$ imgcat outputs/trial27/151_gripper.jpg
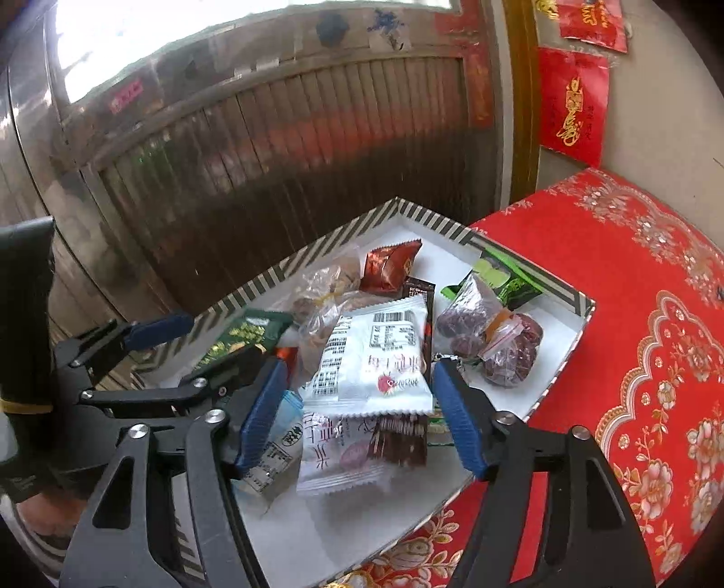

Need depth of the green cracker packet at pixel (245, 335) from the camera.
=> 0.194 m.
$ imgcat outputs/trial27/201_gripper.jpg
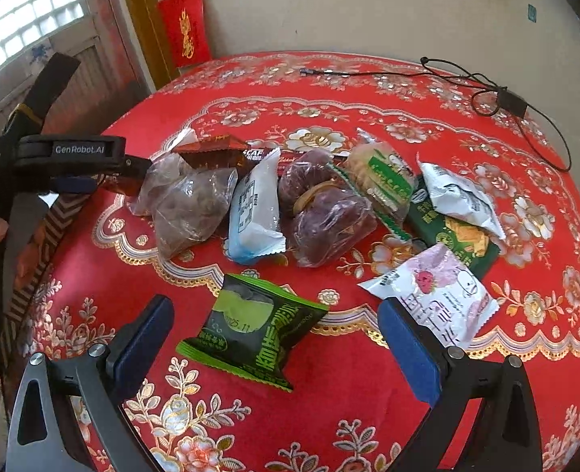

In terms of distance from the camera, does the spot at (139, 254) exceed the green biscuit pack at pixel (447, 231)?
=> Yep.
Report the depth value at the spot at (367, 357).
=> 0.120 m.
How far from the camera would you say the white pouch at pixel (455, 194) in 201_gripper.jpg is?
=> 0.139 m.
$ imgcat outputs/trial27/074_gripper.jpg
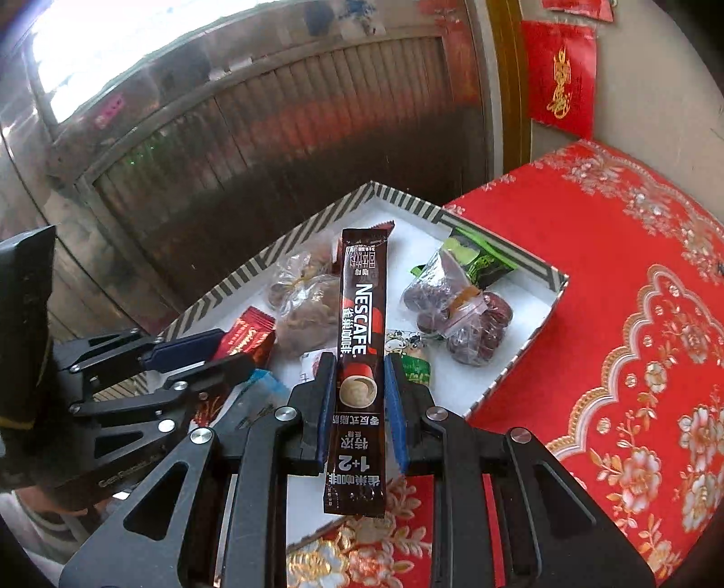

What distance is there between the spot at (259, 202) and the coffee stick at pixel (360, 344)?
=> 0.336 m.
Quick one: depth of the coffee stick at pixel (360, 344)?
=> 0.123 m.
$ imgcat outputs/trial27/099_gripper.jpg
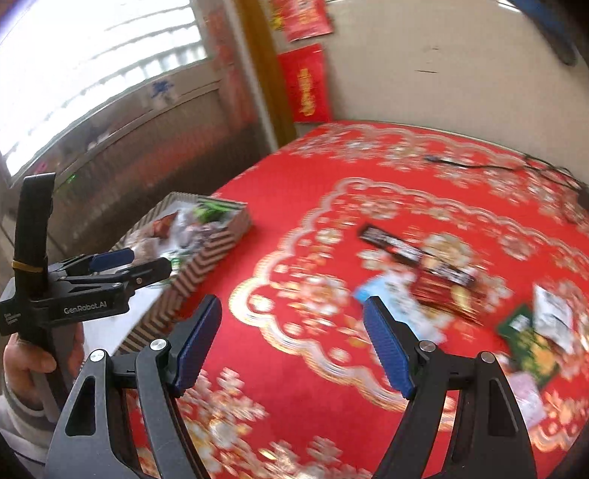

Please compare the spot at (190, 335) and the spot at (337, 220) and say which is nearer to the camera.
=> The spot at (190, 335).
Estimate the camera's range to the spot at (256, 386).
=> 0.167 m.
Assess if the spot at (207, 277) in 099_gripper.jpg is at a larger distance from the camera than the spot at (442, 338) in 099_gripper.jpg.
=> Yep.
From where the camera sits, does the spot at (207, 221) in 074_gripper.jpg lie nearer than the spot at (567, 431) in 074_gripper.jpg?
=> Nope.
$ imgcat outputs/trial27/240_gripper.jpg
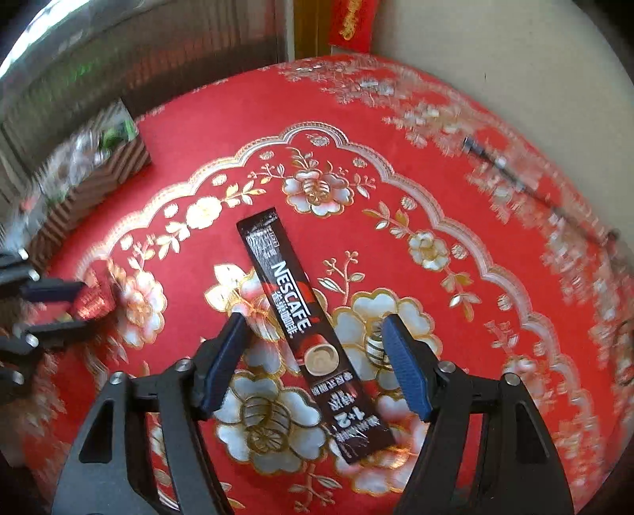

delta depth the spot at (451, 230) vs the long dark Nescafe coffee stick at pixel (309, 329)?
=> 0.039 m.
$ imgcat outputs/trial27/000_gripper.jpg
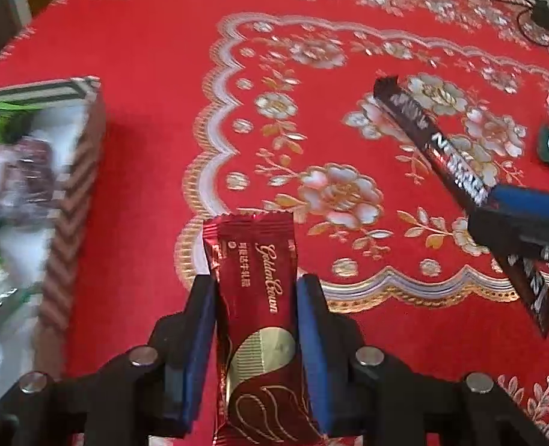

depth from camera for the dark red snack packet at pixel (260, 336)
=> 0.113 m.
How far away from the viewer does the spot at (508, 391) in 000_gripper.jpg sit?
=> 0.154 m.
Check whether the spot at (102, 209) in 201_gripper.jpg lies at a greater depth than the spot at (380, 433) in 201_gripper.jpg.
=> Yep.
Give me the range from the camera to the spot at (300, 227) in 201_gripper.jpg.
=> 0.148 m.
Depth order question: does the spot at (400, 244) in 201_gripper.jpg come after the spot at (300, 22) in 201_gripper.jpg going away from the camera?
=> Nope.
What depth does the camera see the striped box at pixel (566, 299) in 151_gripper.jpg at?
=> 0.168 m.
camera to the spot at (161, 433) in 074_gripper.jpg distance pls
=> 0.080 m.
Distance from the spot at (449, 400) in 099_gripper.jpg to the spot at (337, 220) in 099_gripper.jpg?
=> 0.243 m.
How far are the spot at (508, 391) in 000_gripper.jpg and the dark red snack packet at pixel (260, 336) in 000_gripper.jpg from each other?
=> 0.147 m.
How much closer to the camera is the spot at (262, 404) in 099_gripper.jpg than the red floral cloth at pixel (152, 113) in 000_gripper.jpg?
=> 0.076 m.
